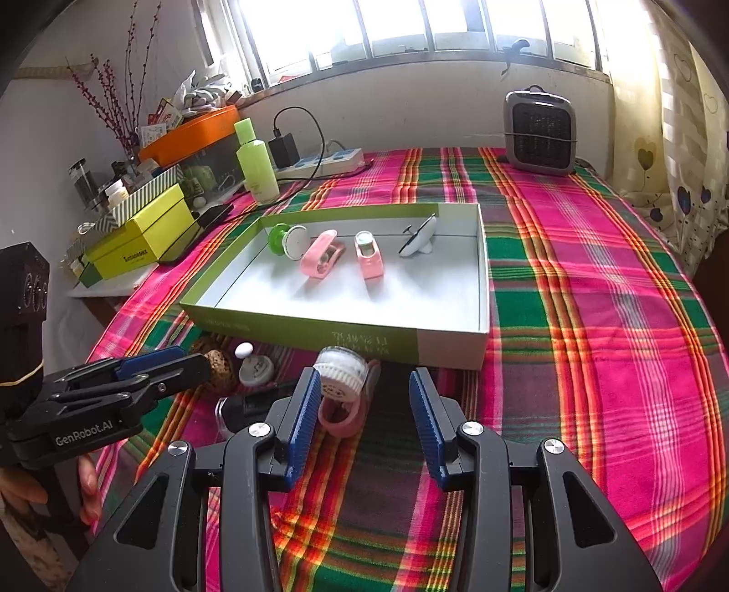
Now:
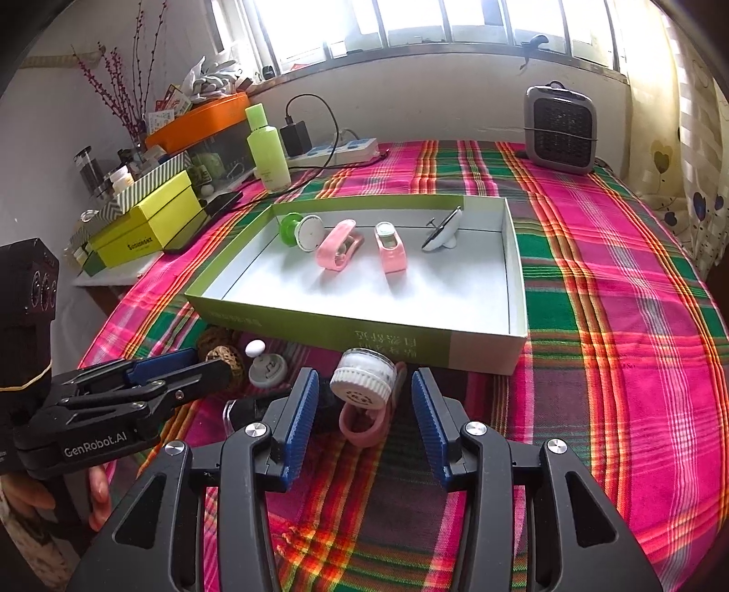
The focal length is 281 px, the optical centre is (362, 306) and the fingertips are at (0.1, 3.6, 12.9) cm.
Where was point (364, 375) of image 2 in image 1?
[336, 370]
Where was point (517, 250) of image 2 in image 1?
[486, 253]
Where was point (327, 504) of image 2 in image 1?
[309, 491]
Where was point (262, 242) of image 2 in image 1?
[252, 252]
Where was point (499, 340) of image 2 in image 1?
[464, 337]
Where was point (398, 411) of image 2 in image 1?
[374, 405]
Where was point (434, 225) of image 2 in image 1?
[410, 232]
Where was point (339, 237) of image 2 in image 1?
[321, 247]
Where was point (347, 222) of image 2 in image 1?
[329, 232]
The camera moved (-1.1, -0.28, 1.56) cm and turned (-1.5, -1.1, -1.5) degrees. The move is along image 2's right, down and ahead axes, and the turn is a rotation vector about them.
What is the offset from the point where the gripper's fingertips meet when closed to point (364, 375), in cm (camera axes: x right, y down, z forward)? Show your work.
Match in image 1: (336, 370)
Lens distortion: small
Without the rotation = (336, 370) rotated by (1.5, 1.1, 1.5) degrees = (340, 362)
Disparity in x = 340 - 364 = -24 px
Pixels from centre = 340 - 362 = -22 px
Depth = (focal length * move right - pixels from centre * move ahead) / disparity = (281 * (-1.1) - (-22) * 1.56) / (-24) = (-309.1 - (-34.32)) / (-24) = -274.78 / (-24) = 11.4 cm
Right of the camera = (x - centre x) * depth / focal length = (364 - 362) * 11.4 / 281 = 0.1 cm
Down from the camera = (y - centre y) * depth / focal length = (375 - 306) * 11.4 / 281 = 2.8 cm
From the fingertips = (right, down, depth) - fingertips = (0.1, 2.8, 11.4) - (0.1, 3.6, 12.9) = (0.0, -0.8, -1.5) cm
Would the fingertips close on that exact spot? maybe
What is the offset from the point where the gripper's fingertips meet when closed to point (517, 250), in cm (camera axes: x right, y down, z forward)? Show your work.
Match in image 1: (486, 253)
Lens distortion: too large to triangulate
Estimated depth ~ 15.4 cm
Right of the camera ~ 9.7 cm
Down from the camera ~ -3.5 cm
From the fingertips = (right, down, depth) - fingertips = (9.7, -3.5, 15.4) - (0.1, 3.6, 12.9) = (9.6, -7.1, 2.5) cm
Would the fingertips close on that exact spot? no
